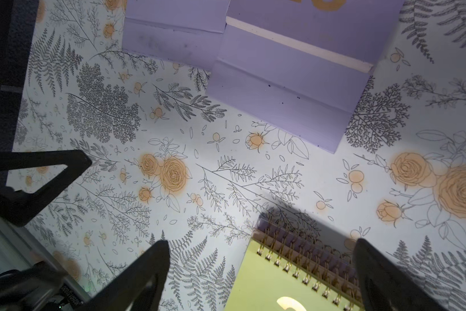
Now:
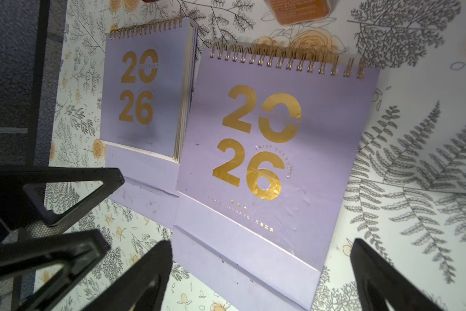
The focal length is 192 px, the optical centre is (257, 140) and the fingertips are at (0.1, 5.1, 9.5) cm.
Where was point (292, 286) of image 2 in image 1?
[338, 95]
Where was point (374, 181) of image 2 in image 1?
out of view
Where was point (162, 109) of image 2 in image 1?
out of view
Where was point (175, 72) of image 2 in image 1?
out of view
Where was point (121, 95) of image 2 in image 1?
out of view
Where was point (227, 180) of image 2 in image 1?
out of view
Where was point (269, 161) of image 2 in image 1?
out of view
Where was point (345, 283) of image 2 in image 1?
[387, 87]
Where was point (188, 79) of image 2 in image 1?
out of view
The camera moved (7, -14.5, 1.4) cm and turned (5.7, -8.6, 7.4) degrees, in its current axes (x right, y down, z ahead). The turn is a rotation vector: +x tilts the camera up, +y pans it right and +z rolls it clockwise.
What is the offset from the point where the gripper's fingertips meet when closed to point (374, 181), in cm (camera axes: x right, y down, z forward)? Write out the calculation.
Same point in image 1: out of view, so can't triangulate
Depth by eye: about 13.4 cm
Right of the camera: about 8.1 cm
Down from the camera: about 2.6 cm
Offset = (right, down, depth) - fingertips = (8.1, 2.6, 13.4) - (0.1, 5.1, 9.5) = (8.0, -2.5, 3.9) cm
Is that point where the fingertips would close? no
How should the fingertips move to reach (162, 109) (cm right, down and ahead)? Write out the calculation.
Same point in image 1: out of view, so can't triangulate
Depth by eye: about 21.2 cm
Right of the camera: about -10.6 cm
Down from the camera: about -3.3 cm
Offset = (right, down, depth) - fingertips = (-10.6, -3.3, 21.2) - (0.1, 5.1, 9.5) = (-10.7, -8.4, 11.7) cm
Is that point where the fingertips would close? no
